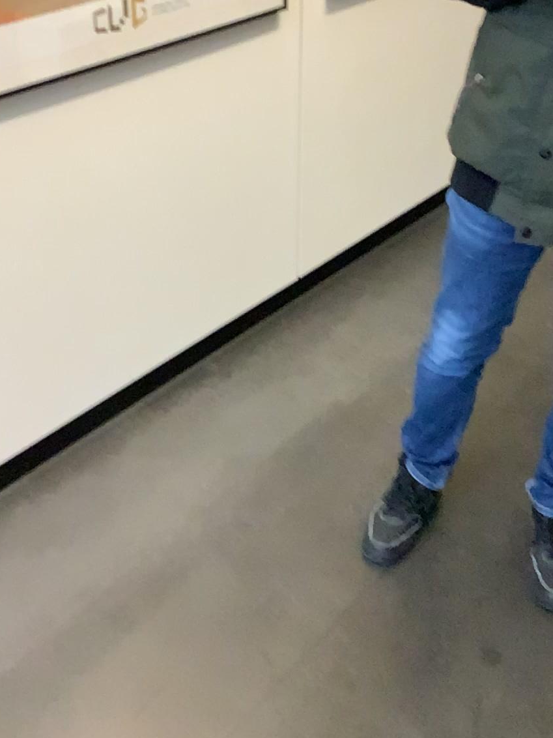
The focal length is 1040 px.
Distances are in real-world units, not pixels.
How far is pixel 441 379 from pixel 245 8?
97cm

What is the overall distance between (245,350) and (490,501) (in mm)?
789

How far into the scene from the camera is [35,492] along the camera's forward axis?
225 cm

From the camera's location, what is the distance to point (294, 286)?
291cm

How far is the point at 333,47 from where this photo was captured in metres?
2.61

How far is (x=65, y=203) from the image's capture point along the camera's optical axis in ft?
6.81

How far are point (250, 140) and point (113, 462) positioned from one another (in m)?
0.83

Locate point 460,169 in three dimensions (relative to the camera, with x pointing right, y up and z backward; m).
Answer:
(0.29, 0.32, -1.62)

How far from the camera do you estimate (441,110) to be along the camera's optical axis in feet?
10.3

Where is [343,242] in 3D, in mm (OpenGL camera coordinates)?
(194, 365, -2985)

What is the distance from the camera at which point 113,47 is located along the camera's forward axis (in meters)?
1.99

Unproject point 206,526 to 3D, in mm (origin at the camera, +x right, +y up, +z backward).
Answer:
(-143, -321, -2176)

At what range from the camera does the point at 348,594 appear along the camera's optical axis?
201cm

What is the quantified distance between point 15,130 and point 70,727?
104 cm

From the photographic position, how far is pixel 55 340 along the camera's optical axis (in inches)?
86.4

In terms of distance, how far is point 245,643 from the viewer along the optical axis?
191 centimetres
